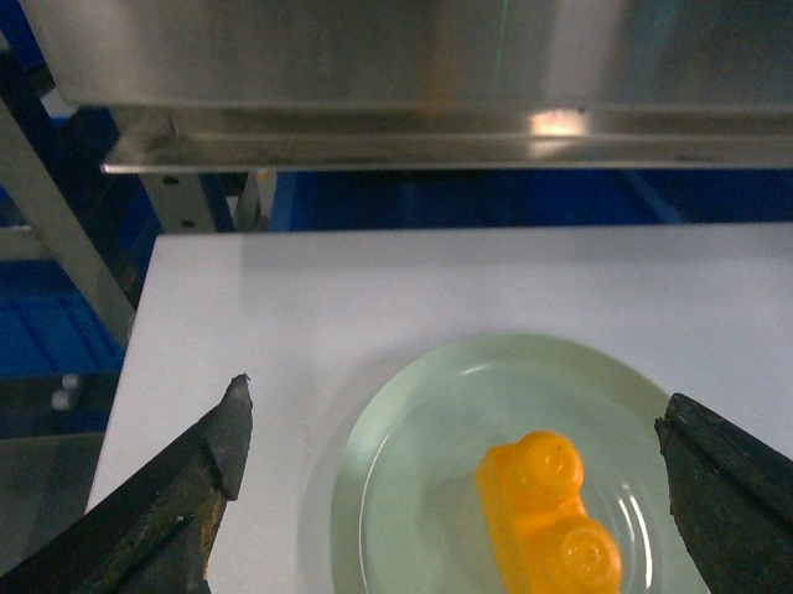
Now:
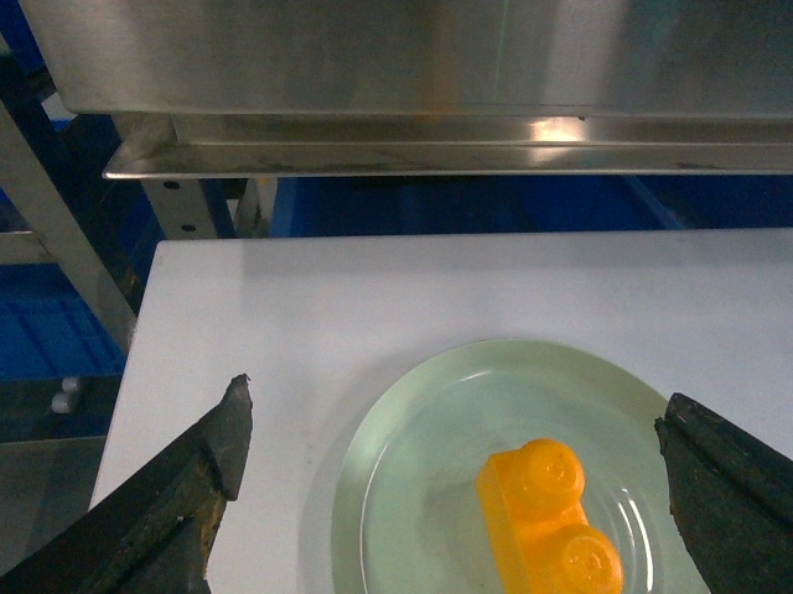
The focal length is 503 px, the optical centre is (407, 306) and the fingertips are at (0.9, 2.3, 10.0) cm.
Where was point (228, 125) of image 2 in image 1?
[227, 119]
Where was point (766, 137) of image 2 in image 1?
[768, 131]
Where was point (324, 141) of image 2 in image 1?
[323, 135]
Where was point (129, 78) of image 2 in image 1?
[127, 70]
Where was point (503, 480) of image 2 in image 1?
[502, 473]
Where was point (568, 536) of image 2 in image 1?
[566, 528]
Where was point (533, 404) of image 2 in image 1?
[533, 397]
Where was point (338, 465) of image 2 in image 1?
[338, 459]
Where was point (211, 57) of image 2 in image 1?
[209, 50]
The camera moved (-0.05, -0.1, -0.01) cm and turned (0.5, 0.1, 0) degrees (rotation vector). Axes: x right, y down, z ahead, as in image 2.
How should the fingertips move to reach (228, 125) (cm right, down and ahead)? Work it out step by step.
Same point in image 1: (227, 119)
Lens distortion: small
Corrected for the turn = (227, 119) rotated by (-0.5, -0.1, 0) degrees = (227, 124)
Disparity in x = 227 − 228 = -1 px, too small to triangulate
Depth ≈ 24.7 cm
Right of the camera = (x − centre x) × depth ÷ focal length = (228 − 407) × 24.7 ÷ 503 = -8.8 cm
Down from the camera = (y − centre y) × depth ÷ focal length = (125 − 306) × 24.7 ÷ 503 = -8.9 cm
From the fingertips = (right, down, depth) − fingertips = (-8.8, -8.9, 24.7) − (0.9, 2.3, 10.0) = (-9.7, -11.2, 14.7) cm
Between the fingers? no
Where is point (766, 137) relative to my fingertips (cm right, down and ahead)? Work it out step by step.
Same point in image 1: (768, 131)
Lens distortion: small
Corrected for the turn = (768, 131) rotated by (-0.5, -0.1, 0) degrees = (766, 136)
Disparity in y = 136 − 137 = -1 px, too small to triangulate
Depth ≈ 25.9 cm
Right of the camera ≈ 18.7 cm
Down from the camera ≈ -8.8 cm
From the fingertips = (right, down, depth) − fingertips = (18.7, -8.8, 25.9) − (0.9, 2.3, 10.0) = (17.8, -11.1, 15.9) cm
Between the fingers? no
